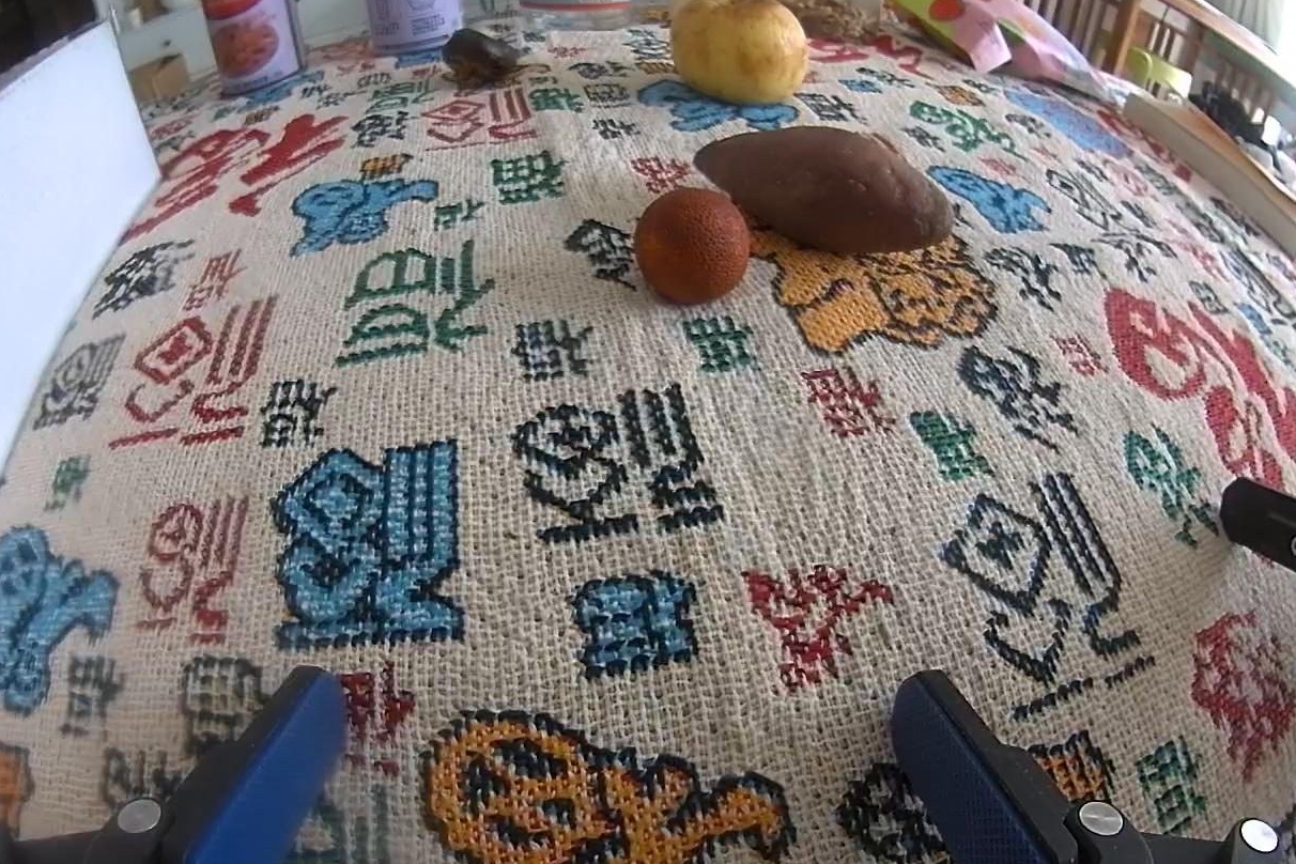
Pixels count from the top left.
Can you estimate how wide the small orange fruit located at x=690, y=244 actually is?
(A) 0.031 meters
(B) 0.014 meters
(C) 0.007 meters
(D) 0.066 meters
(A)
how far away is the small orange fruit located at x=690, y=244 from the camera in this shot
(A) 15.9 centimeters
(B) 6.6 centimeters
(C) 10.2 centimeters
(A)
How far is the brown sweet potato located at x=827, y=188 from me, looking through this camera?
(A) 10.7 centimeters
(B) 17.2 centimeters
(B)
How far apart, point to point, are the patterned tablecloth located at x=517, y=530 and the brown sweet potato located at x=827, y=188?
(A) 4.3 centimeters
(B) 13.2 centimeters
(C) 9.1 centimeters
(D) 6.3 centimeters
(B)
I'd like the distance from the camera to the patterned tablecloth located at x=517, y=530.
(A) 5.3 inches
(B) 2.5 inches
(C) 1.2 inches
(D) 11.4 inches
(A)
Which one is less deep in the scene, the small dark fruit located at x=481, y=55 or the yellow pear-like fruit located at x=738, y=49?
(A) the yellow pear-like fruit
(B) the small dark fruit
(A)
